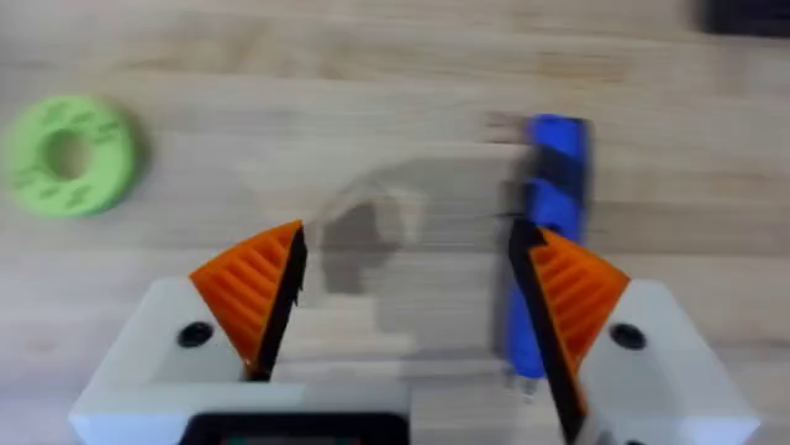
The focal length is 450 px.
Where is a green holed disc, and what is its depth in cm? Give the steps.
Pixel: (69, 116)
Edges: (70, 97), (70, 215)
Size in the image = 215 − 97 = 118 px
Actual size ≈ 8.6 cm
Depth = focal length × actual size / size in the image = 450 × 8.6 / 118 = 32.8 cm
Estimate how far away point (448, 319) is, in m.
0.37
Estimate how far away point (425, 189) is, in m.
0.37
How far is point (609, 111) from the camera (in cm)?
37.7
